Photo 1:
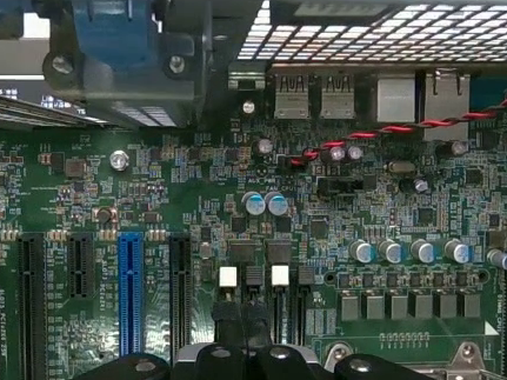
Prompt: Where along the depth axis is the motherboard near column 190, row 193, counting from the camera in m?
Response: 0.193 m.

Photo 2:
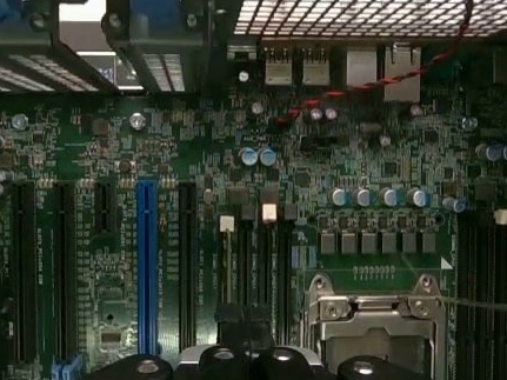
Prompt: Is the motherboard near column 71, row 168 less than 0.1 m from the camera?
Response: No.

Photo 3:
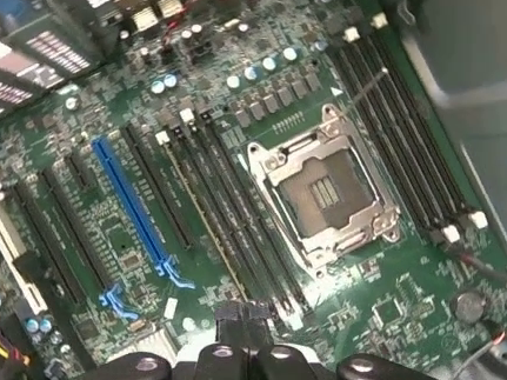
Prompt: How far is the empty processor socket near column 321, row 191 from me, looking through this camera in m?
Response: 0.315 m.

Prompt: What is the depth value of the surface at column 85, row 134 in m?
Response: 0.297 m.

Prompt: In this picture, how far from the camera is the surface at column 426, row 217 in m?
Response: 0.324 m.

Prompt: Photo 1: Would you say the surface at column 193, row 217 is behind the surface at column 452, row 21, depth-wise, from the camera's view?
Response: Yes.

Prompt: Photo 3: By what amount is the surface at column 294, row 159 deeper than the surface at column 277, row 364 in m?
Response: 0.202 m.

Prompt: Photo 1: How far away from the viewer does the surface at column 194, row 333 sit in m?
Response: 0.197 m.

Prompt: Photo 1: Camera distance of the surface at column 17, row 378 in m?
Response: 0.191 m.

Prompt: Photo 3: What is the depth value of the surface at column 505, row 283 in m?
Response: 0.337 m.

